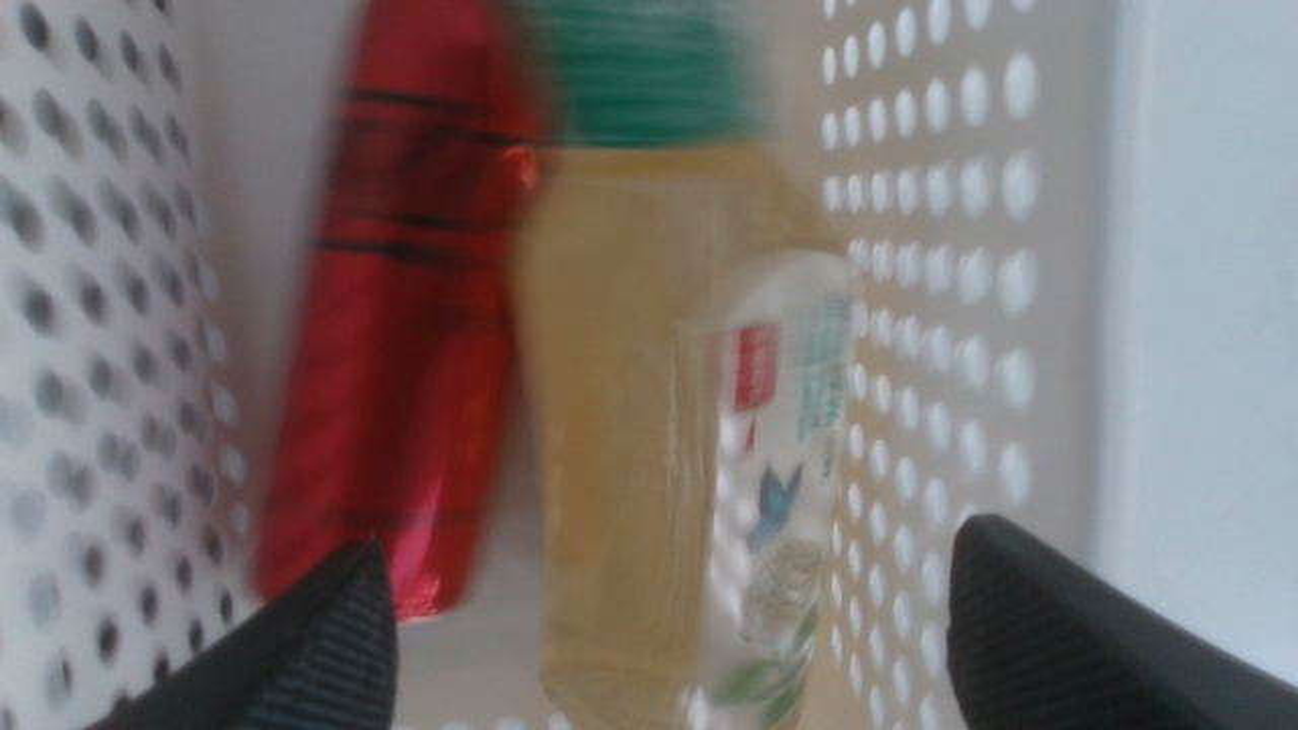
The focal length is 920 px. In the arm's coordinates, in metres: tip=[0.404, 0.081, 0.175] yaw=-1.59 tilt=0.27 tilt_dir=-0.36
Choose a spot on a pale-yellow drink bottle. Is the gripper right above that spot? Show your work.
Pale-yellow drink bottle: pixel (660, 424)
Going straight down, the gripper lands at: (647, 505)
Error right in the image ≈ 0.003 m
Error up in the image ≈ 0.015 m
Image right, in the arm's axes = (cos(yaw), sin(yaw)) = (cos(-1.59), sin(-1.59)) = (-0.019, -1.000)
Image up, in the arm's axes = (-sin(yaw), cos(yaw)) = (1.000, -0.019)
Move = error right * image right + error up * image up = 0.003 * (-0.019, -1.000) + 0.015 * (1.000, -0.019) = (0.015, -0.003) m
Target = tip + move = (0.404, 0.081) + (0.015, -0.003) = (0.419, 0.078) m
Distance to move = sqrt(0.015^2 + (-0.003)^2) = 0.015 m
Lined up (within 0.02 m)? 0.015 < 0.02, so yes
